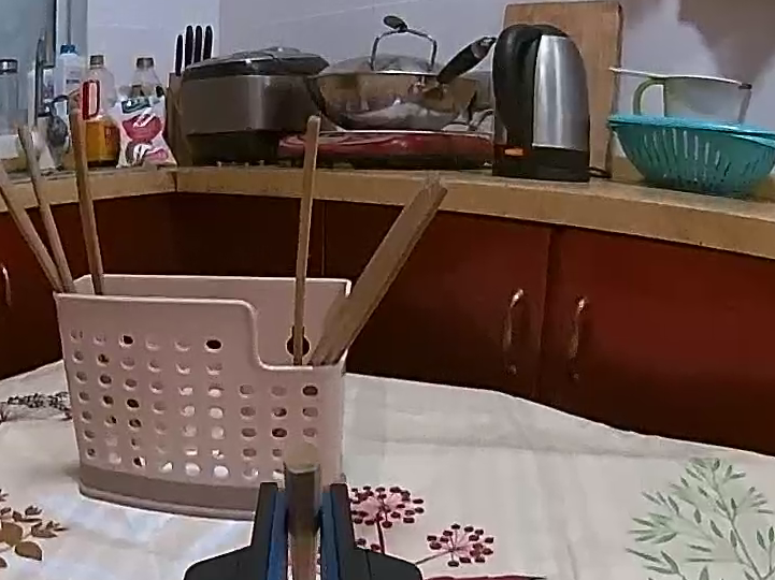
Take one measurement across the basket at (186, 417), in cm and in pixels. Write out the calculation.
Real span ~ 16.0 cm
Edges: (197, 514), (200, 277)
Span in pixels = sqrt((200 - 197)**2 + (514 - 277)**2) = 237 px
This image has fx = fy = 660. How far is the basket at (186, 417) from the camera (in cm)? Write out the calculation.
Depth = focal length * real span / span in pixels = 660 * 16.0 / 237 = 44.6 cm
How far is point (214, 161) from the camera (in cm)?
131.2
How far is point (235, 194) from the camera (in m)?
1.088
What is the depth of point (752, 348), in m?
0.583
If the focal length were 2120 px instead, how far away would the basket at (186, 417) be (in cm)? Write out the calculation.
Depth = focal length * real span / span in pixels = 2120 * 16.0 / 237 = 143.1 cm
